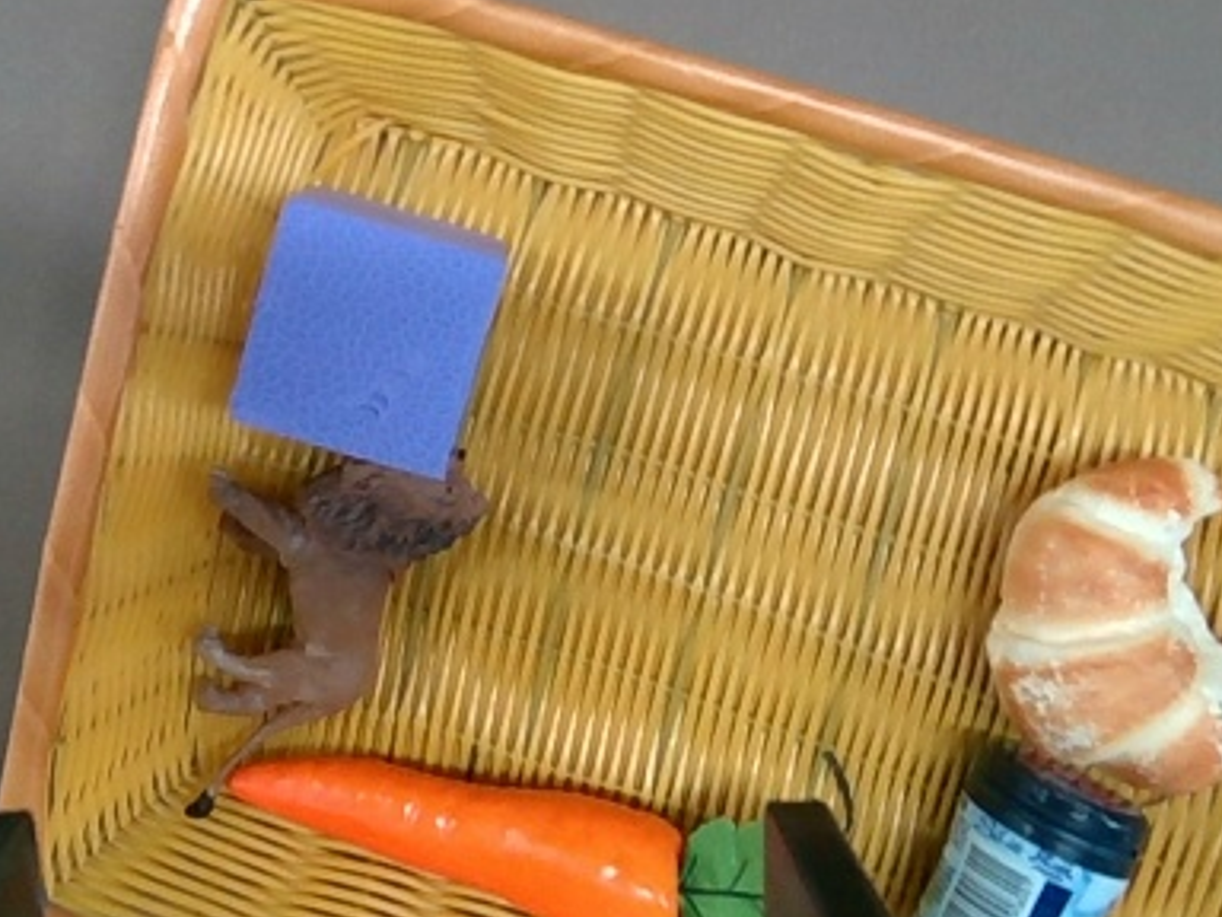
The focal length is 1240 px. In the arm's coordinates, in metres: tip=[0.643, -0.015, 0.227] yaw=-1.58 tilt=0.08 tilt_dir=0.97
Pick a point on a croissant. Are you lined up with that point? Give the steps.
Croissant: pixel (1112, 673)
Going straight down, the gripper lands at: (492, 514)
Offset right in the picture ~ 0.169 m
Offset up in the picture ~ -0.036 m
Picture right, in the arm's axes = (cos(yaw), sin(yaw)) = (cos(-1.58), sin(-1.58)) = (-0.009, -1.000)
Picture up, in the arm's axes = (-sin(yaw), cos(yaw)) = (1.000, -0.009)
Move = offset right * picture right + offset up * picture up = 0.169 * (-0.009, -1.000) + (-0.036) * (1.000, -0.009) = (-0.038, -0.169) m
Goal = tip + move = (0.643, -0.015) + (-0.038, -0.169) = (0.605, -0.184) m
Length of the move = sqrt((-0.038)**2 + (-0.169)**2) = 0.173 m
Lined up (within 0.02 m)? 0.173 >= 0.02, so no
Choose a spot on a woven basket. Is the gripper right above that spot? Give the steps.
Woven basket: pixel (809, 329)
Going straight down, the gripper lands at: (492, 514)
Offset right in the picture ~ 0.096 m
Offset up in the picture ~ 0.056 m
Picture right, in the arm's axes = (cos(yaw), sin(yaw)) = (cos(-1.58), sin(-1.58)) = (-0.009, -1.000)
Picture up, in the arm's axes = (-sin(yaw), cos(yaw)) = (1.000, -0.009)
Move = offset right * picture right + offset up * picture up = 0.096 * (-0.009, -1.000) + 0.056 * (1.000, -0.009) = (0.055, -0.097) m
Goal = tip + move = (0.643, -0.015) + (0.055, -0.097) = (0.698, -0.112) m
Length of the move = sqrt(0.055**2 + (-0.097)**2) = 0.112 m
Lined up (within 0.02 m)? 0.112 >= 0.02, so no
